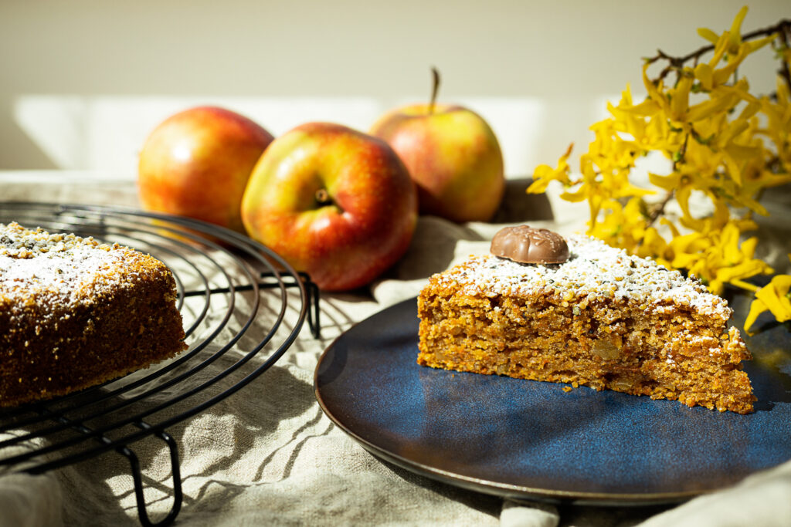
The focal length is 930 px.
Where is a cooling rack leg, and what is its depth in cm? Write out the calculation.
Position in the image: (314, 309)
Opposite edges: (309, 278), (316, 337)
Apparent size = sqrt((316 - 309)**2 + (337 - 278)**2) = 59 px
Real size ~ 2.5 cm
Depth = focal length * real size / apparent size = 930 * 2.5 / 59 = 39.4 cm
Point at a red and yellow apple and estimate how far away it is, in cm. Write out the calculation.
Position in the image: (331, 204)
Opposite edges: (257, 163), (407, 245)
Apparent size = sqrt((407 - 257)**2 + (245 - 163)**2) = 171 px
Real size ~ 7.8 cm
Depth = focal length * real size / apparent size = 930 * 7.8 / 171 = 42.4 cm
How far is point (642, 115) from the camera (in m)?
0.348
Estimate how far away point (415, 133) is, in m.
0.477
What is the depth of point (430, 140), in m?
0.472
